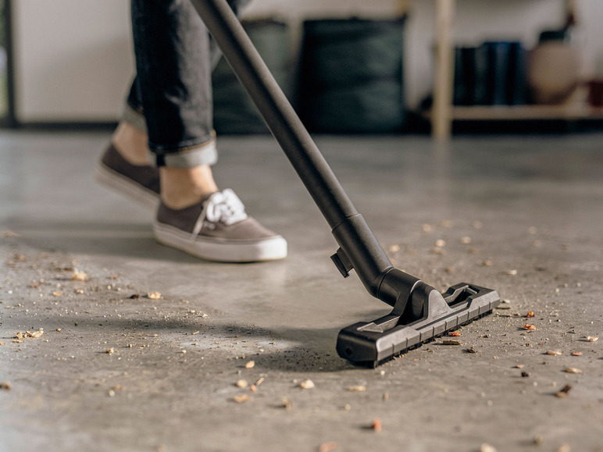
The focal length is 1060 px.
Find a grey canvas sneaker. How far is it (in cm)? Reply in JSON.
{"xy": [217, 231], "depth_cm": 194.8}
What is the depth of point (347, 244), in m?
1.548
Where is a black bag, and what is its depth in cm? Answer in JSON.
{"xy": [351, 76], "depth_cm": 471.5}
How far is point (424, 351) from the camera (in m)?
1.468
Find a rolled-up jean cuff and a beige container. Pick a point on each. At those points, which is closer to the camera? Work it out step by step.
Rolled-up jean cuff: pixel (187, 156), depth ≈ 195.8 cm
Beige container: pixel (554, 72), depth ≈ 472.9 cm
Depths: 195.8 < 472.9
Closer: rolled-up jean cuff
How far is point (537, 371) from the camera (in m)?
1.412
